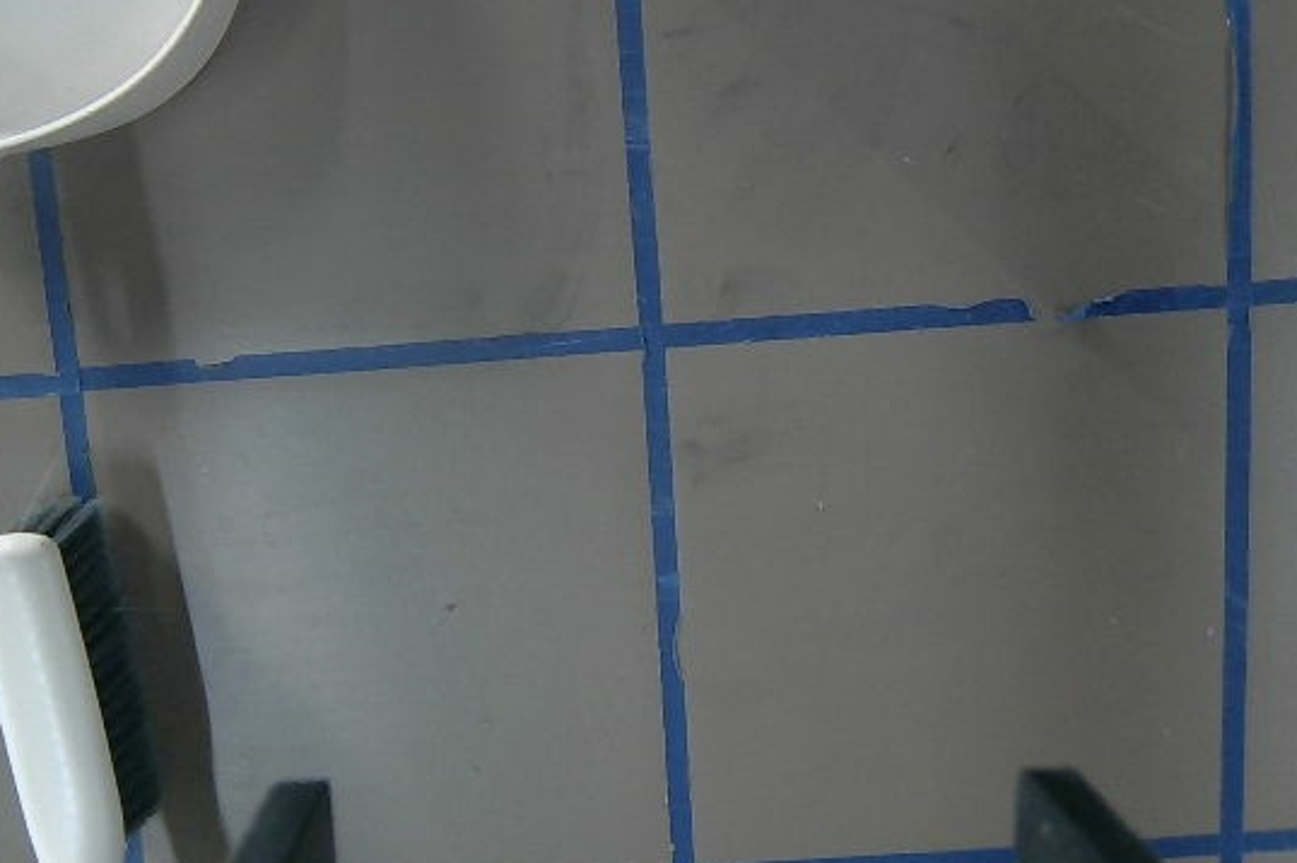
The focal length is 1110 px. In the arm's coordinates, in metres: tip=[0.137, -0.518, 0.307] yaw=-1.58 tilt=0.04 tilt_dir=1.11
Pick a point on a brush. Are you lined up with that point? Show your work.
Brush: pixel (42, 586)
Spot straight below the gripper: (642, 477)
Error right in the picture ≈ -0.230 m
Error up in the picture ≈ -0.031 m
Picture right, in the arm's axes = (cos(yaw), sin(yaw)) = (cos(-1.58), sin(-1.58)) = (-0.009, -1.000)
Picture up, in the arm's axes = (-sin(yaw), cos(yaw)) = (1.000, -0.009)
Move = error right * picture right + error up * picture up = -0.230 * (-0.009, -1.000) + (-0.031) * (1.000, -0.009) = (-0.029, 0.230) m
New position = tip + move = (0.137, -0.518) + (-0.029, 0.230) = (0.108, -0.288) m
Length of the move = sqrt((-0.029)^2 + 0.230^2) = 0.232 m
Lined up (within 0.02 m)? 0.232 >= 0.02, so no
